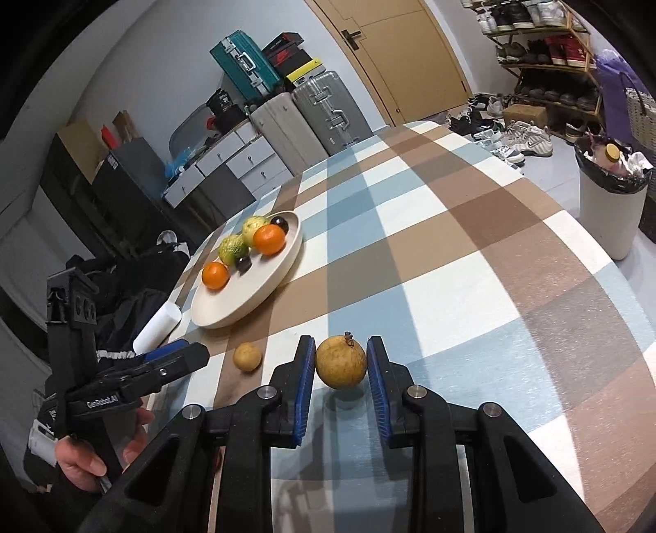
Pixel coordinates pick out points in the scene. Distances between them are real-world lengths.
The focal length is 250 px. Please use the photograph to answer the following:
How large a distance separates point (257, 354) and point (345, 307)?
0.293ft

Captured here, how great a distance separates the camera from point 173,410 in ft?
0.783

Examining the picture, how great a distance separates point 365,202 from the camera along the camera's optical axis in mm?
316

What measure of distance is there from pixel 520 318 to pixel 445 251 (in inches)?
3.41

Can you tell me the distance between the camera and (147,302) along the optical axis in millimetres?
645

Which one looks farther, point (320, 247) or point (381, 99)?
point (381, 99)

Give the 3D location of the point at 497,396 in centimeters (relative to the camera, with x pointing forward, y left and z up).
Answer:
(10.7, -8.5, -6.1)

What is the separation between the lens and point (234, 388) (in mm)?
214

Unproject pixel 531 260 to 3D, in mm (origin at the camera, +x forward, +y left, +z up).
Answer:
(143, -139, 17)

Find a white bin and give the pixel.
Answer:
[613,204]

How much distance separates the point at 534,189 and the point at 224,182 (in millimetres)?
2565

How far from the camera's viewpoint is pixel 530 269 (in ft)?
0.457

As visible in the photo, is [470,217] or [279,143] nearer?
[470,217]

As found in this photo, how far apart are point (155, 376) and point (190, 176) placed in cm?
213.0

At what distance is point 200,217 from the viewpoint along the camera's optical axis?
7.109ft

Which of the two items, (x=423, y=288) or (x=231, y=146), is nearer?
(x=423, y=288)

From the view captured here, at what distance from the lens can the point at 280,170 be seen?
180.1 centimetres

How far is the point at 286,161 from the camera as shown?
1755 mm

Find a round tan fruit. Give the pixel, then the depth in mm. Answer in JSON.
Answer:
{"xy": [340, 361], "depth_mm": 122}
